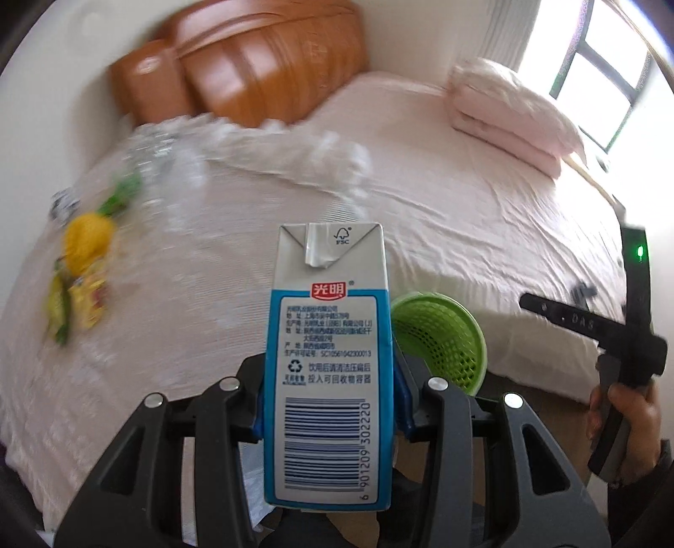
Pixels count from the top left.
Is it the point at [374, 264] or the point at [364, 177] that's closer to the camera? The point at [374, 264].
When you look at this picture and think about how far things are from the camera, which would you say is nearer, the milk carton at [329, 362] or the point at [271, 143]? The milk carton at [329, 362].
Range to the point at [195, 84]? About 42.4 cm.
Tell me the distance from the viewpoint to the point at [165, 260]. About 24.3 cm.
